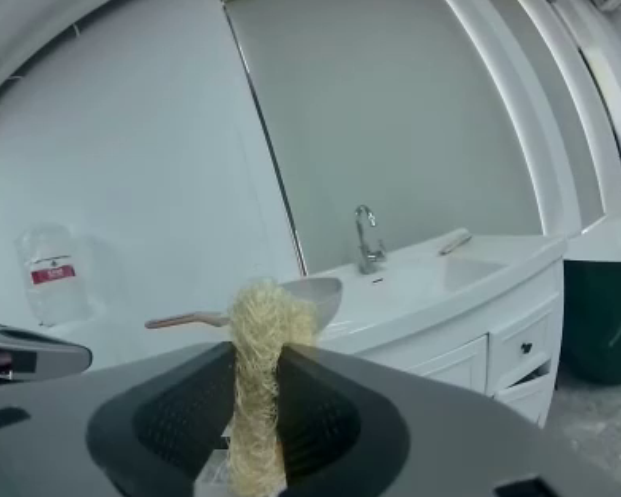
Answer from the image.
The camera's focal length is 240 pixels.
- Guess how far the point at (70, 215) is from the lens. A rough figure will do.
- 83cm
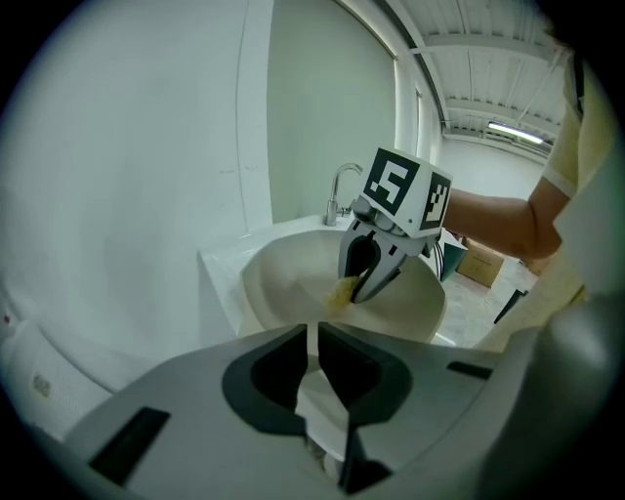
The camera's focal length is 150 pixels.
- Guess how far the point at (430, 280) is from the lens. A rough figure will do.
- 20cm
